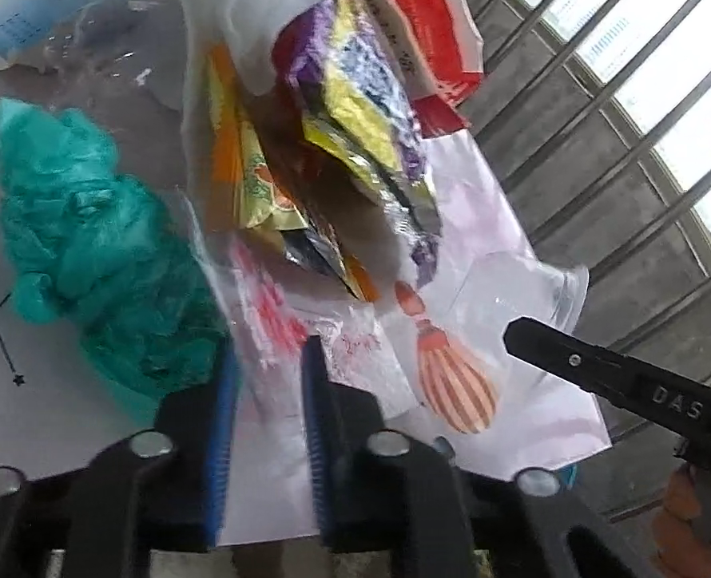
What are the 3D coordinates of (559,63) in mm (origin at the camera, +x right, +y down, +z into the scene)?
(491, -493, 973)

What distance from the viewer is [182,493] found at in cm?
6.7

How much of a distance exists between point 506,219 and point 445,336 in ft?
0.63

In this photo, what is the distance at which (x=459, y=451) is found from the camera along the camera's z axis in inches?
9.33

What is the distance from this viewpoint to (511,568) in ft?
0.21

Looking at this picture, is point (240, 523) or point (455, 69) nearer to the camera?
point (240, 523)

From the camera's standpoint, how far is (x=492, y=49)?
115.7 cm

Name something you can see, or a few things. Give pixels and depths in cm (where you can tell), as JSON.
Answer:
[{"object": "crumpled green plastic bag", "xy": [101, 244], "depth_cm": 12.0}, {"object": "metal railing", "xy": [696, 99]}]

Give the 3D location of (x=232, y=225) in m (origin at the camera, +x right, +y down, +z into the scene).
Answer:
(-0.033, -0.017, 0.128)

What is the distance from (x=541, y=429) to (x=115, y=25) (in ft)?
1.05

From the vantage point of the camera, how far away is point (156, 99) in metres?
0.17

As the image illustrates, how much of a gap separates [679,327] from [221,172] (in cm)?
98.4

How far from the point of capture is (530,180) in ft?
3.49

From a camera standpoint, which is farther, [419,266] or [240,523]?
[419,266]

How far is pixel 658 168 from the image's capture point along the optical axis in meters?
0.84

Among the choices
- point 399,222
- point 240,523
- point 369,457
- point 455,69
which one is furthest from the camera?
point 455,69

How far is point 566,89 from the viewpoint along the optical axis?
3.234ft
